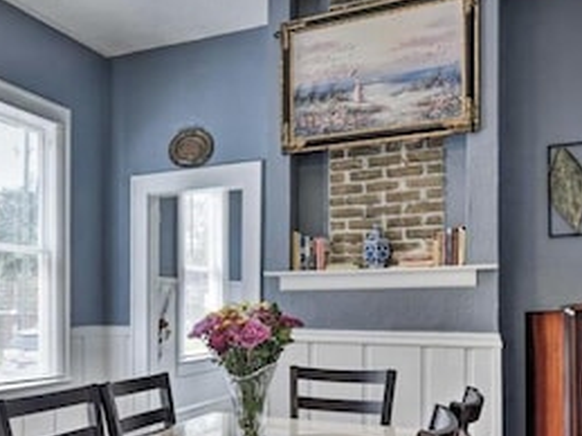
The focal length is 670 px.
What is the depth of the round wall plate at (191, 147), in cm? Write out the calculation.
Opposite edges: (167, 146), (215, 146)
Physical size ≈ 33.1 cm
Apparent size = 215 - 167 = 48 px
Distance = focal length · physical size / apparent size = 670 · 33.1 / 48 = 462.0 cm
